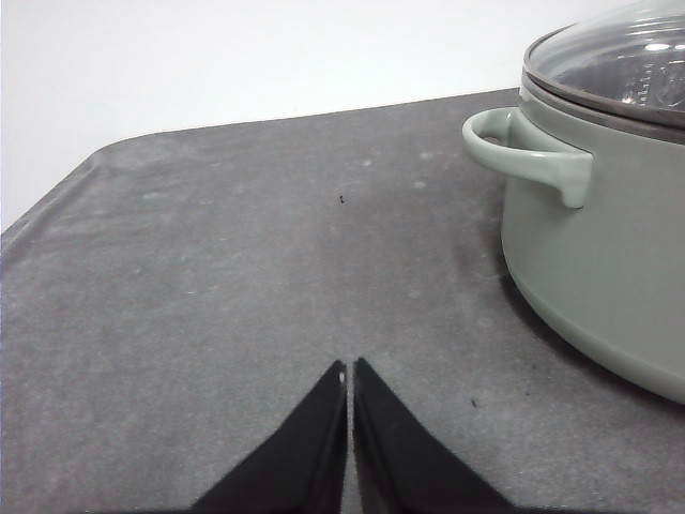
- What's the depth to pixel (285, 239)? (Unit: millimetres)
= 423
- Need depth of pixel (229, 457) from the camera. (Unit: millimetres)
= 245
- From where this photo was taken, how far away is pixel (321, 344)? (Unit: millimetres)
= 306
